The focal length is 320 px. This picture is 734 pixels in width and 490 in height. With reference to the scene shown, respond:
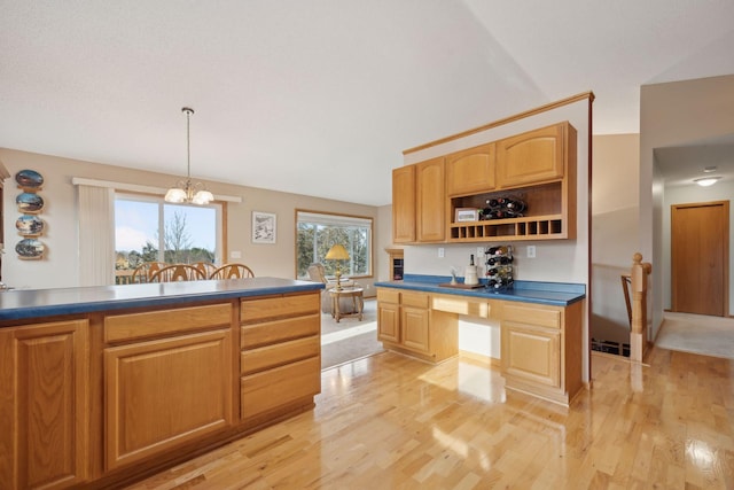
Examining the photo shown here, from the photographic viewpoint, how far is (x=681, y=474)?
161 cm

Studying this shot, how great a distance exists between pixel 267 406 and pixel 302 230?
5164 mm

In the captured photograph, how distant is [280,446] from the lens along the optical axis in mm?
1886

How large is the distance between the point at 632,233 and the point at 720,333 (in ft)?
5.44

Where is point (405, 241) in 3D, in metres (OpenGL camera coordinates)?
(0.46, 0.04, -3.79)

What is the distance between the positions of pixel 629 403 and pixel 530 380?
69 centimetres

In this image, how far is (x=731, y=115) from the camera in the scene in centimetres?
337

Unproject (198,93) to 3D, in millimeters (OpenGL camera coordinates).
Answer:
(-1531, 1380, -2898)

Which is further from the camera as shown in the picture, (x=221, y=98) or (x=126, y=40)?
(x=221, y=98)

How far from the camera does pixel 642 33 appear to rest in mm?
2467

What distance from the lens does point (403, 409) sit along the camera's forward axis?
7.66 ft

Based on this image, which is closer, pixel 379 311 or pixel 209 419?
pixel 209 419

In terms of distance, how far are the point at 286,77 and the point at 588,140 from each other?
261cm

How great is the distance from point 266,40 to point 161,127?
193 centimetres

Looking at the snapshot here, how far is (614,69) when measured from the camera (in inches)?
117

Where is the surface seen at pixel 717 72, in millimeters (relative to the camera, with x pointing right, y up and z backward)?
(3535, 1736, -3209)

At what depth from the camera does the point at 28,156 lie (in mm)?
3863

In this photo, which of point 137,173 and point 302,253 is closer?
point 137,173

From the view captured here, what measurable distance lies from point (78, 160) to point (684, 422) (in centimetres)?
665

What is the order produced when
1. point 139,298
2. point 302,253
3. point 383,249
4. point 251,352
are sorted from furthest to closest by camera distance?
point 383,249
point 302,253
point 251,352
point 139,298

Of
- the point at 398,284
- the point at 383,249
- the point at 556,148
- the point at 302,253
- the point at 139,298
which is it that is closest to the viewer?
the point at 139,298

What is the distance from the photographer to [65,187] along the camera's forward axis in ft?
13.5

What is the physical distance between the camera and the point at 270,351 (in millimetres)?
2076
